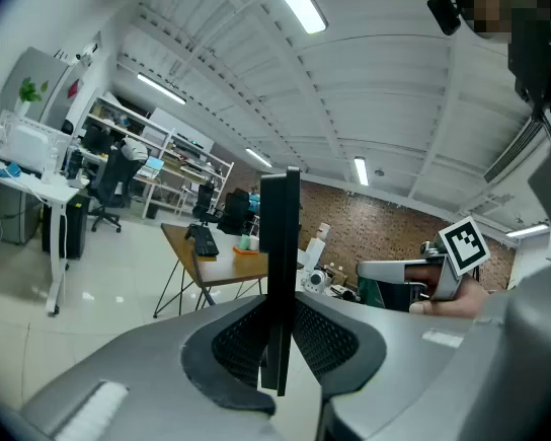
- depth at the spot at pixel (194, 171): 3.68 meters
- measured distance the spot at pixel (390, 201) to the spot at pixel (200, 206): 4.23 meters
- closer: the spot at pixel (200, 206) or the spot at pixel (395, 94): The spot at pixel (395, 94)
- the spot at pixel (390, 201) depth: 3.14 meters
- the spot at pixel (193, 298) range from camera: 1.31 meters
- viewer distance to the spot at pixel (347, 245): 3.59 meters
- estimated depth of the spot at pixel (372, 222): 3.37 meters
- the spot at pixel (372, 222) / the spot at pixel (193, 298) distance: 3.81 meters
